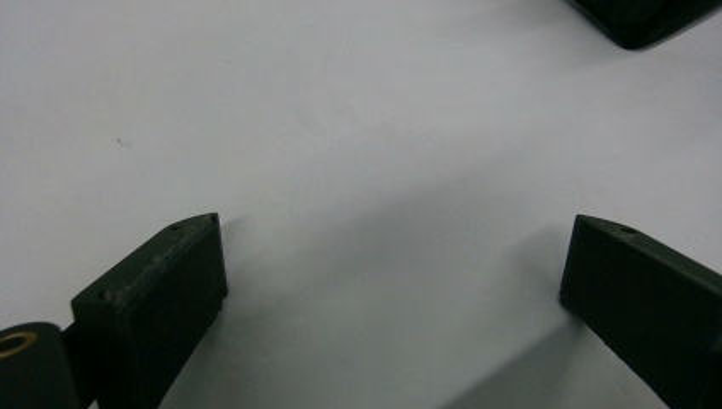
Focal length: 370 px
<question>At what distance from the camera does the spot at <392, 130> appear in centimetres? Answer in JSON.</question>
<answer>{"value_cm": 13}</answer>
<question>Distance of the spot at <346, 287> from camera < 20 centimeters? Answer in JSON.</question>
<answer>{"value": true}</answer>
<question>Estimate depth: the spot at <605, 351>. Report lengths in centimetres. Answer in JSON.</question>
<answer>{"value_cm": 10}</answer>
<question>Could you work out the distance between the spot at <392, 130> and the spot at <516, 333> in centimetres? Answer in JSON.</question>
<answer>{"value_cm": 7}</answer>
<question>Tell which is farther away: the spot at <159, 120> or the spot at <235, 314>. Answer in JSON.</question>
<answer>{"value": "spot at <159, 120>"}</answer>
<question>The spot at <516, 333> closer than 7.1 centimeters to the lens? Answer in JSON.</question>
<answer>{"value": false}</answer>
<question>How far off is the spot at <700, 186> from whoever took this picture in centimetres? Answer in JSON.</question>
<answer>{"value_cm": 12}</answer>
